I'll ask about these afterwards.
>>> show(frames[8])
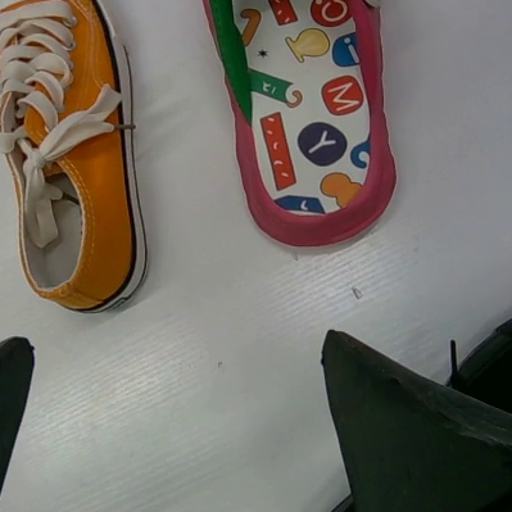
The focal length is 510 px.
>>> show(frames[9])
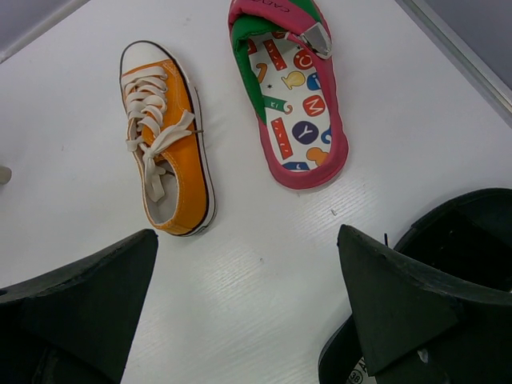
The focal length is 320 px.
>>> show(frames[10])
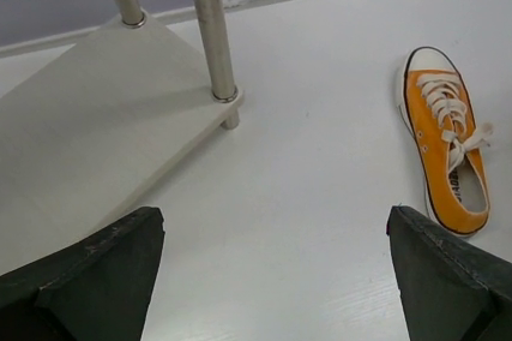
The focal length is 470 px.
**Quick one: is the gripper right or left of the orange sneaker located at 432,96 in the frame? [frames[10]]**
Left.

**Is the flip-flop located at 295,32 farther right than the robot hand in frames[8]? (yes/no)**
Yes.

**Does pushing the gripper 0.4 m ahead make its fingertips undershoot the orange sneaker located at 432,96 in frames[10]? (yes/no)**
No.

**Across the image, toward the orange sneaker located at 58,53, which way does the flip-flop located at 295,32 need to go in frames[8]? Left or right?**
Left.

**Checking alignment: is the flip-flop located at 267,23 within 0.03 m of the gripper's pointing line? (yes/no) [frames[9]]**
Yes.

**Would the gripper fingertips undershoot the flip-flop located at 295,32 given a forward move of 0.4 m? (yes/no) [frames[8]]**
No.

